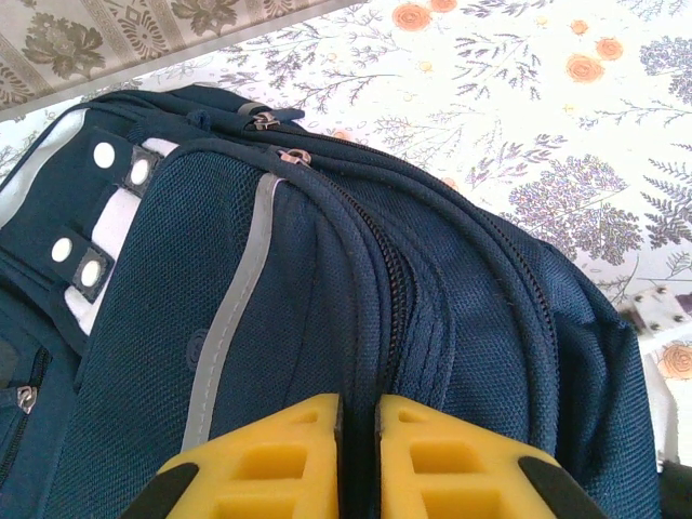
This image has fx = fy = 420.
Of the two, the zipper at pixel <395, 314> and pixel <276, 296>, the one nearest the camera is the zipper at pixel <395, 314>.
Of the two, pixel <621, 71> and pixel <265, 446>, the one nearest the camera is pixel <265, 446>.
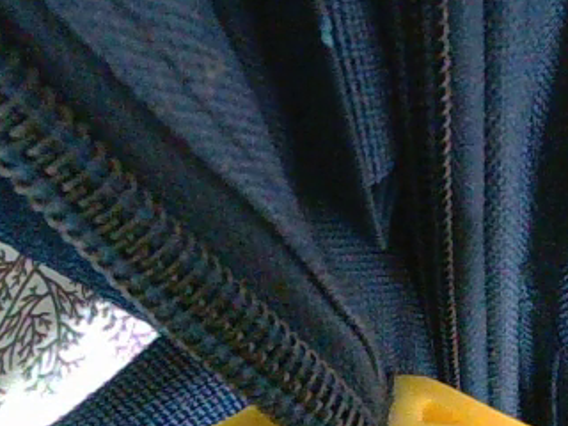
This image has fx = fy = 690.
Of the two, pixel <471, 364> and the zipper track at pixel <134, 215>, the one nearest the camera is the zipper track at pixel <134, 215>.
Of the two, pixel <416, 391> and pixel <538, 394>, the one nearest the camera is pixel <416, 391>.
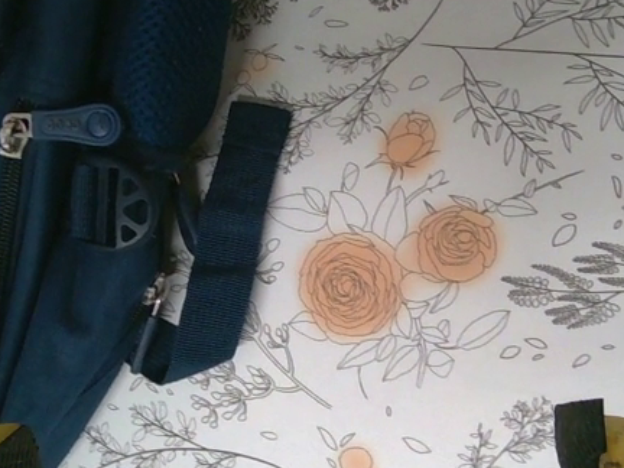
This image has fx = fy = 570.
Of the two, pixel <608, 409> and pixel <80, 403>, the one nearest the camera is pixel <608, 409>.
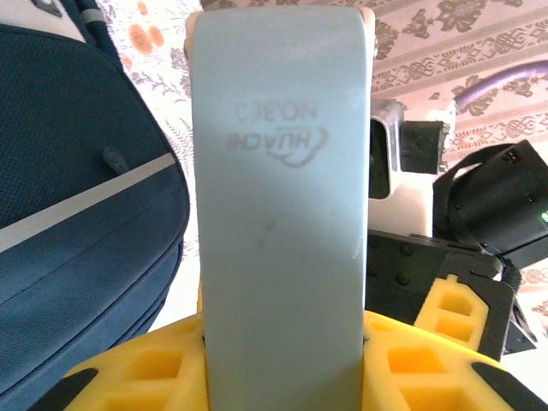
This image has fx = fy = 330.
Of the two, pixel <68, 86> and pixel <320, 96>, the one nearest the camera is pixel <320, 96>.
